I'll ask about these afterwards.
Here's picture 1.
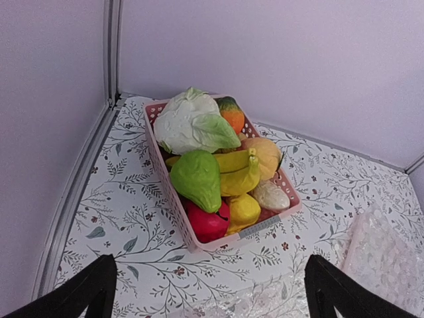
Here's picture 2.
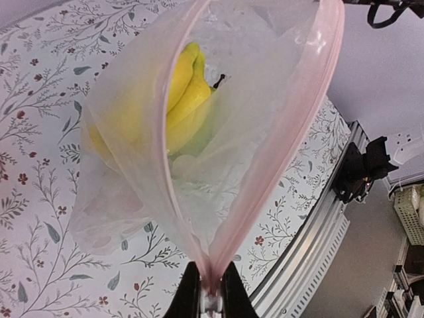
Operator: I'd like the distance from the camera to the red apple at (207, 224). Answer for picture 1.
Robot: The red apple at (207, 224) sits about 12.4 inches away.
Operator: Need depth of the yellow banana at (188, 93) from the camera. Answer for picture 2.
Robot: It's roughly 7.0 inches from the lens.
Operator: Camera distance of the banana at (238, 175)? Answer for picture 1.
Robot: The banana at (238, 175) sits about 12.9 inches away.
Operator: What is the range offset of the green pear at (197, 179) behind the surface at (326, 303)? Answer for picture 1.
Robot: Looks like 8.8 inches.
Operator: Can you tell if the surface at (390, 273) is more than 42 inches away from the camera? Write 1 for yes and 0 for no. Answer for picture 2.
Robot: 0
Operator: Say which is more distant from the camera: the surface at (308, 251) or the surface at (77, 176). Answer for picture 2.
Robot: I think the surface at (308, 251).
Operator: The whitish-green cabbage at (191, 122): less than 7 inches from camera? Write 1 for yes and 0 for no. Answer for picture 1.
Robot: 0
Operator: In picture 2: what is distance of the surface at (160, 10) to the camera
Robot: 17.5 inches, roughly.
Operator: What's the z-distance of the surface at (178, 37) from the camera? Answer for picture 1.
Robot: The depth is 17.6 inches.
